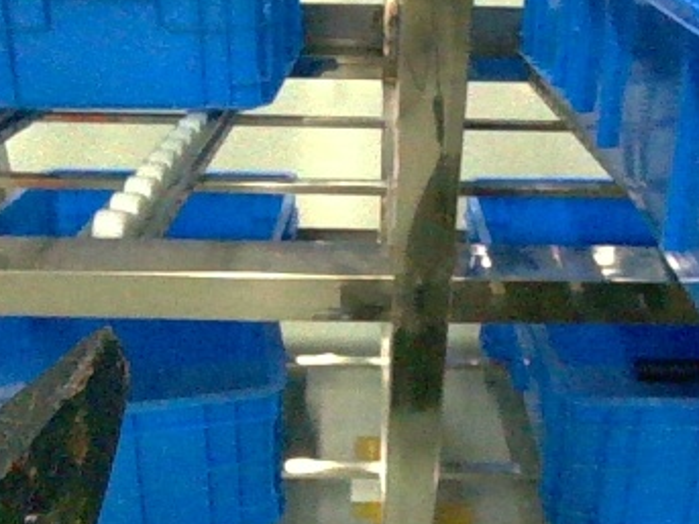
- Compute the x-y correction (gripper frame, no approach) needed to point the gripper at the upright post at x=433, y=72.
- Move the gripper 1.1 cm right and 10.8 cm down.
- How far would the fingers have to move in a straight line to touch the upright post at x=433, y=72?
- 34.9 cm in a straight line.
